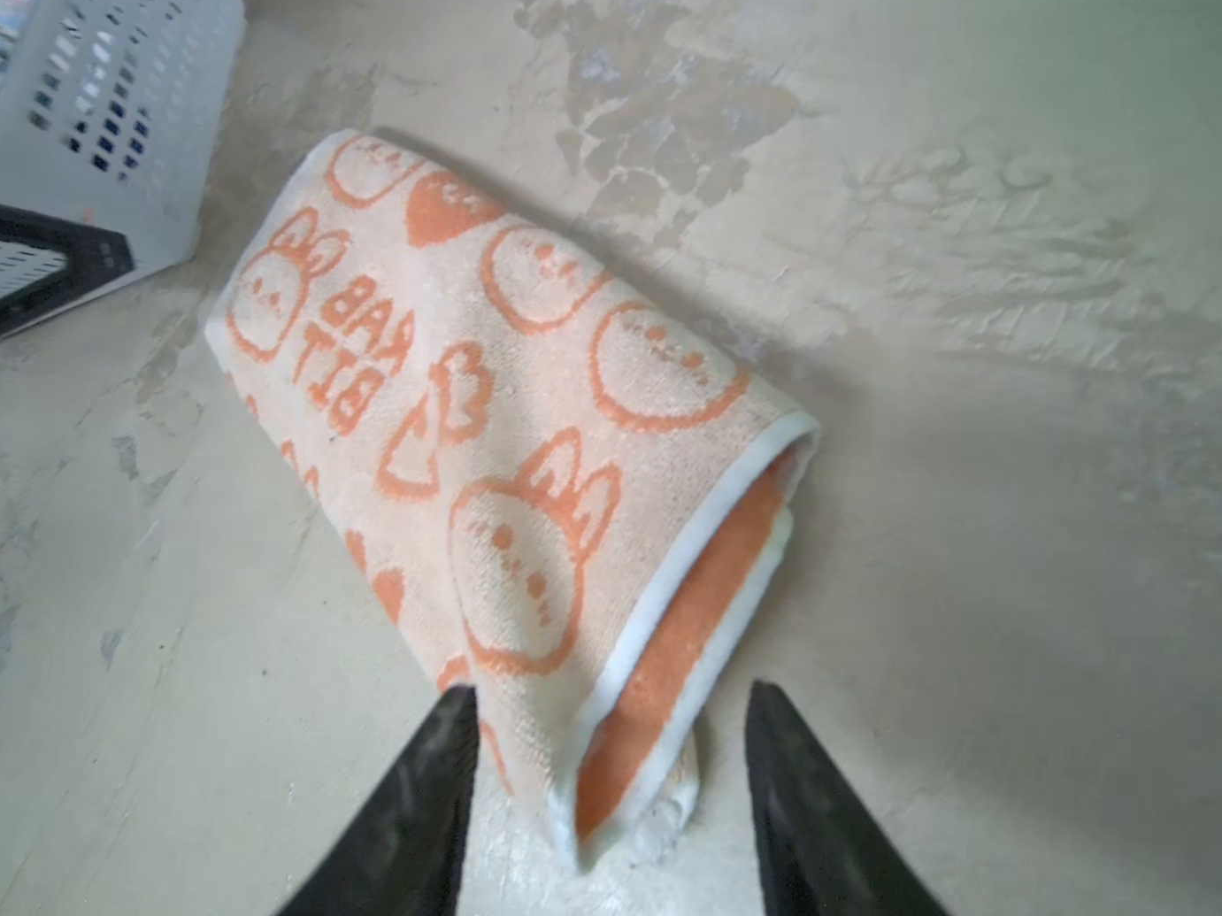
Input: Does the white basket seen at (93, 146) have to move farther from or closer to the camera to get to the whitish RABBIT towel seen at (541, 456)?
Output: closer
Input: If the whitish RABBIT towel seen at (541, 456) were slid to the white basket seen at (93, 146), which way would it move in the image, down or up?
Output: up
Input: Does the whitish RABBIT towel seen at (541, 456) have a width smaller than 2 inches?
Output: no
